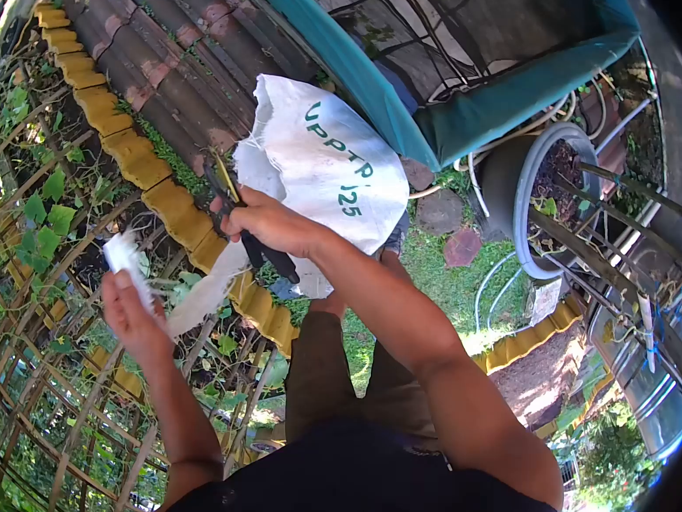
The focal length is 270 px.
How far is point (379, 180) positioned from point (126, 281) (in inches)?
22.24

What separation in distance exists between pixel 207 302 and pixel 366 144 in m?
0.454

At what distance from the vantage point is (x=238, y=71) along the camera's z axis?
0.716m

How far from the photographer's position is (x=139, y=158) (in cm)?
77.4

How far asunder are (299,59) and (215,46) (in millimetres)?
318

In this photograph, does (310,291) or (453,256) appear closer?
(310,291)

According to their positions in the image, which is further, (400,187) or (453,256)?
(453,256)

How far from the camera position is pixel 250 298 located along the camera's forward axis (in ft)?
3.826

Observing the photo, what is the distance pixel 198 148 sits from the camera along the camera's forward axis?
88.3 centimetres

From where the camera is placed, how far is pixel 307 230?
30.1 cm

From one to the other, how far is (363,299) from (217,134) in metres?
0.862

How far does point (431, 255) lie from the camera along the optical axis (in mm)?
1182

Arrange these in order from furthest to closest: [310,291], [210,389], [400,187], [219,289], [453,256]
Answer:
1. [453,256]
2. [210,389]
3. [400,187]
4. [310,291]
5. [219,289]

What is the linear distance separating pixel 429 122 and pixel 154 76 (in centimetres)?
96.9

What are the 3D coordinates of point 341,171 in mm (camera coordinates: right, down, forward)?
(3, -157, 484)

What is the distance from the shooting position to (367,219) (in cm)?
60.8

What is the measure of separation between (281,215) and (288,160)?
142 millimetres

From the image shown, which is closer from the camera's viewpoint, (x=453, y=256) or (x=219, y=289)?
(x=219, y=289)

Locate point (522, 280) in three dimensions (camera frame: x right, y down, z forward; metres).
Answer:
(1.033, 0.146, 1.265)

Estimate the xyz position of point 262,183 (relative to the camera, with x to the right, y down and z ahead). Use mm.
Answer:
(-150, -139, 489)

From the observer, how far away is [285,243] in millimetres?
294

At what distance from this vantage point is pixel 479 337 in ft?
4.947

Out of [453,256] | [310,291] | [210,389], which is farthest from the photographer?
[453,256]
